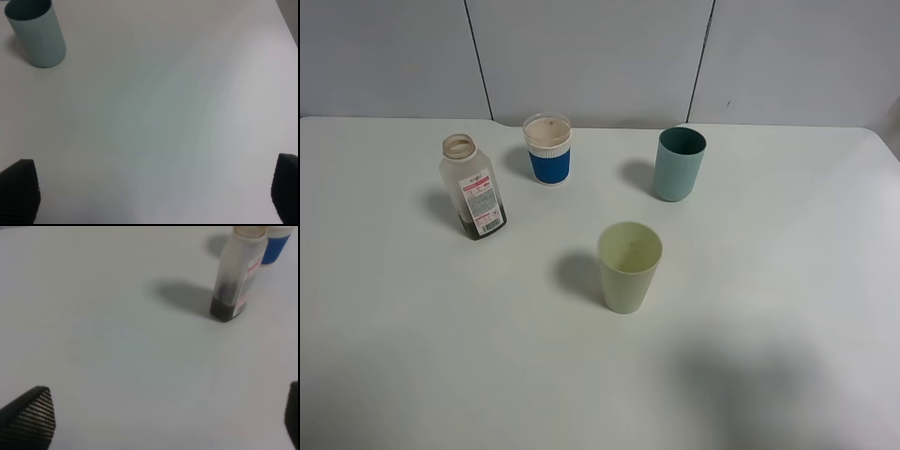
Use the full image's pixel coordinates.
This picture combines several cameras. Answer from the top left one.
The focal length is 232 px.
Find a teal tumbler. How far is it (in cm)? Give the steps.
Location: (34, 33)
Edge pixels: (18, 37), (58, 24)
Apparent size = √((58 - 18)² + (37 - 24)²) = 42 px
True size ≈ 4.9 cm
Depth = focal length · true size / apparent size = 232 · 4.9 / 42 = 27.1 cm
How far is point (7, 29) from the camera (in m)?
0.367
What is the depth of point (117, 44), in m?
0.353
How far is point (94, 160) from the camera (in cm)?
25.3
